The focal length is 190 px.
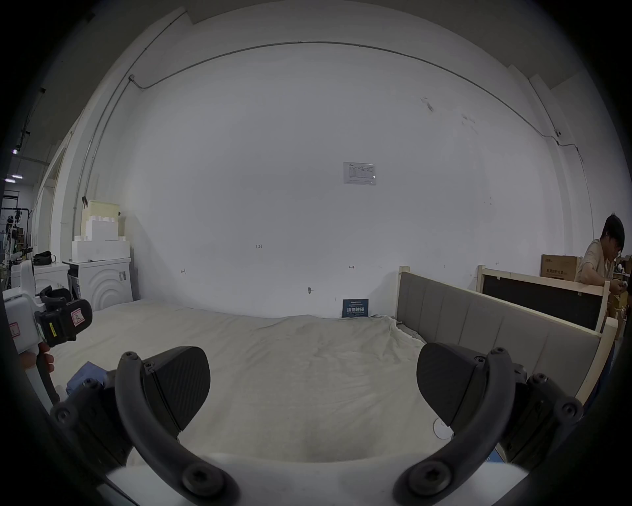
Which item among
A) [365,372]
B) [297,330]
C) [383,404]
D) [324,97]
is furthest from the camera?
[324,97]

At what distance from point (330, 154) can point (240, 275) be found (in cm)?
104.9

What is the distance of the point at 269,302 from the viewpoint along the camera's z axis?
121.9 centimetres

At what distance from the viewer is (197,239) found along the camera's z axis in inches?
47.40

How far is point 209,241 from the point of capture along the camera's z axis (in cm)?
120.5

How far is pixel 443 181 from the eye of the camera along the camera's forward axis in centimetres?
119.9

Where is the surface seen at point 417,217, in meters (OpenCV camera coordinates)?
(0.731, -0.259, 1.210)

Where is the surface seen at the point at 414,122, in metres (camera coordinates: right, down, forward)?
(0.822, -1.098, 1.179)

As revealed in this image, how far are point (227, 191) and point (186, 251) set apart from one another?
562 millimetres

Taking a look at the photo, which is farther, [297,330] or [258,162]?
[258,162]

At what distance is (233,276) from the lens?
1212 millimetres

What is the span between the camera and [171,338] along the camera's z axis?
2.206 feet

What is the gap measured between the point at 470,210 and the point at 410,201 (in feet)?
2.053

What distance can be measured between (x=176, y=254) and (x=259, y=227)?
2.454 feet

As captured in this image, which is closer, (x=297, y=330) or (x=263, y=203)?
(x=297, y=330)

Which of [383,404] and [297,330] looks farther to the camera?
[297,330]

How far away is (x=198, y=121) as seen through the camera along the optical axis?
3.790 ft

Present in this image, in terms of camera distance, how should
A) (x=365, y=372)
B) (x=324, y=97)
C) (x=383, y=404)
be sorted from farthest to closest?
(x=324, y=97) → (x=365, y=372) → (x=383, y=404)

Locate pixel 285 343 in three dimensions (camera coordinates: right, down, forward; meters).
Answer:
(-0.143, 0.424, 0.808)

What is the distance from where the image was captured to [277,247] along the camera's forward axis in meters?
1.211

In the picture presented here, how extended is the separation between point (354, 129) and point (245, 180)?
0.883m

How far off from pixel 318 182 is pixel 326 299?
783 millimetres

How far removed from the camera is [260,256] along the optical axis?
1.212 meters
